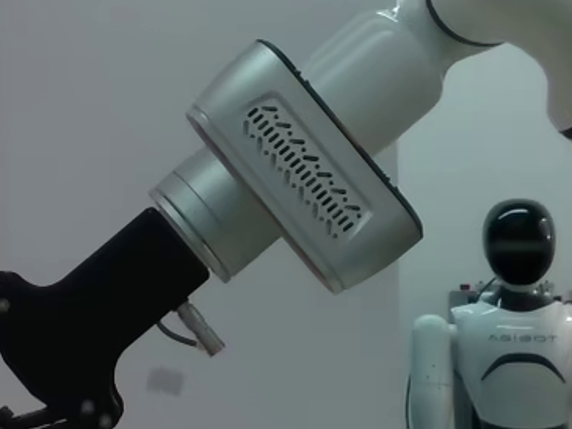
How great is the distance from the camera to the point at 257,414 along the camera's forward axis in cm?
79.6

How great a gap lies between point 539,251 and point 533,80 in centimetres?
65.6

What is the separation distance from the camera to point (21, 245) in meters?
0.850

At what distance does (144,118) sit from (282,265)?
0.185m

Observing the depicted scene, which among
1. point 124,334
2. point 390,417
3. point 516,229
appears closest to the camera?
point 124,334

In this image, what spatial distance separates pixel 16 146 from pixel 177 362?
0.829ft

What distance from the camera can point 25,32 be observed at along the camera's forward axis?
34.79 inches

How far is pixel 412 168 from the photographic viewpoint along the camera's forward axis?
8.806 ft

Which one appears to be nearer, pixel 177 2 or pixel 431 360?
pixel 177 2

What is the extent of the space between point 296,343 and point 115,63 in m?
0.304

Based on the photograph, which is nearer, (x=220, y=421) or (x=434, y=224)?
(x=220, y=421)

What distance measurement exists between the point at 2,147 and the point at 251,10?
10.27 inches

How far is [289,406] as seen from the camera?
0.795m

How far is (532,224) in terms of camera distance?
2.185 meters

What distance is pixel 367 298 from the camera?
0.805 m

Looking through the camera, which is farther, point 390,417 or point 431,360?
point 431,360

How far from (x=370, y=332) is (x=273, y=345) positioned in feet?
0.267

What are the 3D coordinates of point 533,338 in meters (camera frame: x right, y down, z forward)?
(0.559, 0.285, 2.239)

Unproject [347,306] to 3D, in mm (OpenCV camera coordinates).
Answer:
(51, 77, 805)

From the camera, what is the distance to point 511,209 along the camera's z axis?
87.05 inches

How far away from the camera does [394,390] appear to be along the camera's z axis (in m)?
0.792

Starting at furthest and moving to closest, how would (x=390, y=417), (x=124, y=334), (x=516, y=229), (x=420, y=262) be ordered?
(x=420, y=262), (x=516, y=229), (x=390, y=417), (x=124, y=334)

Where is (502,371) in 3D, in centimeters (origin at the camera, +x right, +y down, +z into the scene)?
(49.2, 36.2, 224.3)
